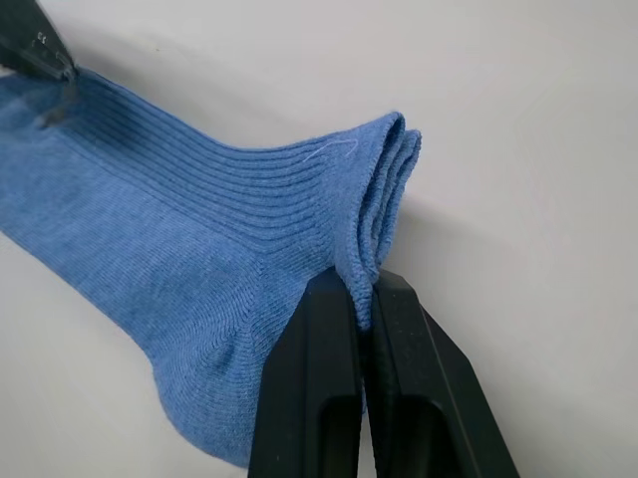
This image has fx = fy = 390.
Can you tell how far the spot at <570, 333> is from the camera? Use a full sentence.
Seen from the camera, the spot at <570, 333> lies at a depth of 11.3 centimetres.
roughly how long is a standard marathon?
about 42.2 km
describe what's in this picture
A blue knit garment that looks like a sock lies on a plain pale surface, with black gripper jaws at its folded end and another dark tool tip at the upper left.
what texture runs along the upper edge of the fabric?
parallel raised ribs
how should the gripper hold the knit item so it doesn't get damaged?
gently, without stretching or snagging it
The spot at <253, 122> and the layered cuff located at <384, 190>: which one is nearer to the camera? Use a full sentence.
When the spot at <253, 122> and the layered cuff located at <384, 190> are compared by distance to the camera, the closer is the layered cuff located at <384, 190>.
